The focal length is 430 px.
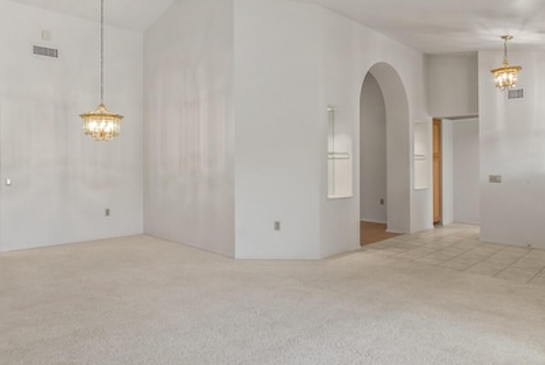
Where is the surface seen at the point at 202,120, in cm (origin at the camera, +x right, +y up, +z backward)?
(-105, 92, -631)

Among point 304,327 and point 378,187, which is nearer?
point 304,327

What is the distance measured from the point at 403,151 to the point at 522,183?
6.26 feet

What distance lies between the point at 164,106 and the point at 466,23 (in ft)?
15.3

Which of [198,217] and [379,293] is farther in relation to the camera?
[198,217]

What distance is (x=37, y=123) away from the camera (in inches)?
251

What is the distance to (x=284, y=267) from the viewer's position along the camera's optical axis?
5.47m

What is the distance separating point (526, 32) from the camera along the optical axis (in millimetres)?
6077

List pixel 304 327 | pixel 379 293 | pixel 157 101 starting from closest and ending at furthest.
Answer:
pixel 304 327 < pixel 379 293 < pixel 157 101

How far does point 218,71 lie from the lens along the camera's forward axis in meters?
6.01

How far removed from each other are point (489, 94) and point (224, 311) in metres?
6.06

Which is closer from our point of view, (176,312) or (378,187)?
(176,312)

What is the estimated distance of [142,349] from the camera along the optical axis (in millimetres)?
3070

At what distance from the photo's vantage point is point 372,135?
9958mm

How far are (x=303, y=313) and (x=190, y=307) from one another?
1.02 metres

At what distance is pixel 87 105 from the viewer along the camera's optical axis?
272 inches

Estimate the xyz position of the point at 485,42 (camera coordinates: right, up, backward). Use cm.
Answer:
(333, 221, -694)

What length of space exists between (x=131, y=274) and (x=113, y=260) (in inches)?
31.4

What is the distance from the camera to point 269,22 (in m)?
5.80

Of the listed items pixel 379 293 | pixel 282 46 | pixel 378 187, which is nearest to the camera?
pixel 379 293

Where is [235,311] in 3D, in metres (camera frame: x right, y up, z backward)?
(-0.34, -1.13, -3.89)

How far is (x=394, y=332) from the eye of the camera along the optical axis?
3501mm

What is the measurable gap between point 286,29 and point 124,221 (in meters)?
4.27
